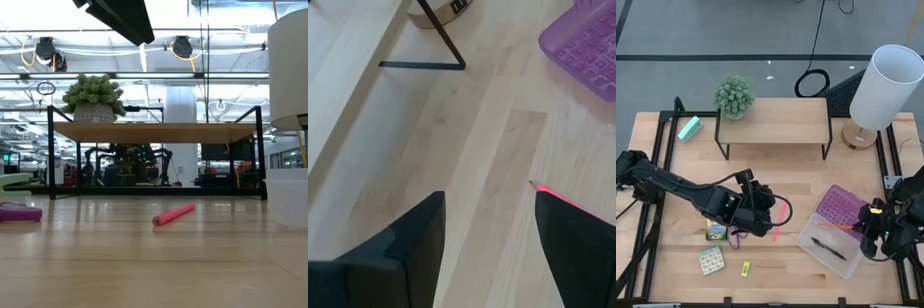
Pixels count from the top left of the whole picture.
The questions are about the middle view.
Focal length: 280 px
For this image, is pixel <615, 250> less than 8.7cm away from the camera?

yes

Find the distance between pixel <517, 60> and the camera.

Approximately 39.0cm.

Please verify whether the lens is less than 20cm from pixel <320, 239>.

no

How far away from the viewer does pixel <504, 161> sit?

The camera is 33.4cm from pixel <504, 161>.

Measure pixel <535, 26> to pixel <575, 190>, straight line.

Roughly 25.3cm.

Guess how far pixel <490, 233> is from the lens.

Roughly 30.6cm from the viewpoint.

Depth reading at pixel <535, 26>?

Roughly 40.2cm from the viewpoint.

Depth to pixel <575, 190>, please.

That's 28.6cm.

